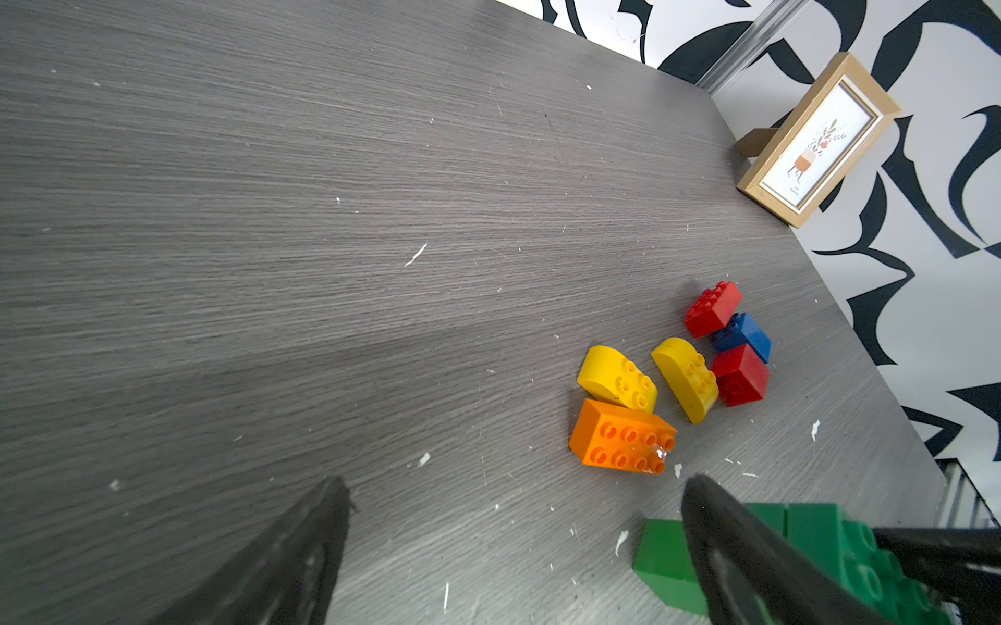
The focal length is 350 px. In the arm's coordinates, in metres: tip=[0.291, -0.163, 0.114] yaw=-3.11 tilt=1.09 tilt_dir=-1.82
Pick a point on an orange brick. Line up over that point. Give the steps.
Orange brick: pixel (617, 439)
Where the gripper would land: (414, 512)
Error right in the picture ≈ 0.112 m
Error up in the picture ≈ 0.036 m
Picture right, in the arm's axes = (cos(yaw), sin(yaw)) = (cos(-3.11), sin(-3.11)) = (-1.000, -0.032)
Picture up, in the arm's axes = (-sin(yaw), cos(yaw)) = (0.032, -1.000)
Move = error right × picture right + error up × picture up = 0.112 × (-1.000, -0.032) + 0.036 × (0.032, -1.000) = (-0.111, -0.040) m
Goal = tip + move = (0.291, -0.163) + (-0.111, -0.040) = (0.180, -0.203) m
Length of the move = √((-0.111)² + (-0.040)²) = 0.118 m
Already lined up (within 0.02 m)? 0.118 ≥ 0.02, so no
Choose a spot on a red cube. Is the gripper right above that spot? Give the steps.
Red cube: pixel (742, 374)
Where the gripper would land: (414, 512)
Error right in the picture ≈ 0.259 m
Error up in the picture ≈ 0.098 m
Picture right, in the arm's axes = (cos(yaw), sin(yaw)) = (cos(-3.11), sin(-3.11)) = (-1.000, -0.032)
Picture up, in the arm's axes = (-sin(yaw), cos(yaw)) = (0.032, -1.000)
Move = error right × picture right + error up × picture up = 0.259 × (-1.000, -0.032) + 0.098 × (0.032, -1.000) = (-0.256, -0.106) m
Goal = tip + move = (0.291, -0.163) + (-0.256, -0.106) = (0.035, -0.269) m
Length of the move = √((-0.256)² + (-0.106)²) = 0.277 m
Lined up (within 0.02 m)? 0.277 ≥ 0.02, so no
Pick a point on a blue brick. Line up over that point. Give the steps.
Blue brick: pixel (742, 333)
Where the gripper would land: (414, 512)
Error right in the picture ≈ 0.277 m
Error up in the picture ≈ 0.137 m
Picture right, in the arm's axes = (cos(yaw), sin(yaw)) = (cos(-3.11), sin(-3.11)) = (-1.000, -0.032)
Picture up, in the arm's axes = (-sin(yaw), cos(yaw)) = (0.032, -1.000)
Move = error right × picture right + error up × picture up = 0.277 × (-1.000, -0.032) + 0.137 × (0.032, -1.000) = (-0.273, -0.146) m
Goal = tip + move = (0.291, -0.163) + (-0.273, -0.146) = (0.018, -0.309) m
Length of the move = √((-0.273)² + (-0.146)²) = 0.310 m
Already lined up (within 0.02 m)? 0.310 ≥ 0.02, so no
